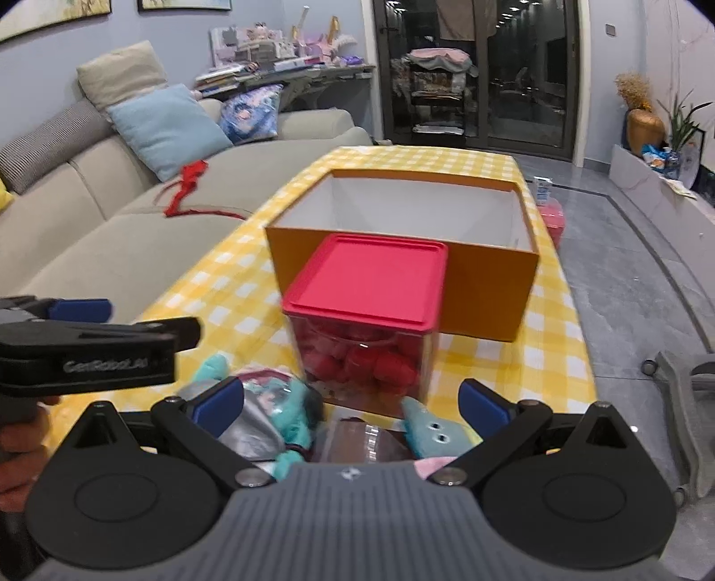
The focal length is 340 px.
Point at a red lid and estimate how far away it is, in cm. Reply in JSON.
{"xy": [385, 281], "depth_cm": 26.6}
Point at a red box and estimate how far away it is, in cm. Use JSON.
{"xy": [361, 307], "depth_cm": 24.2}
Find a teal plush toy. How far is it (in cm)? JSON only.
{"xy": [433, 436], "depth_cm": 22.0}
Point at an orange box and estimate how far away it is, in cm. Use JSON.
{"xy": [480, 216], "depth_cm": 47.3}
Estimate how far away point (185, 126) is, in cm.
107.9
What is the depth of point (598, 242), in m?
1.23
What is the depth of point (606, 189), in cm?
172.8
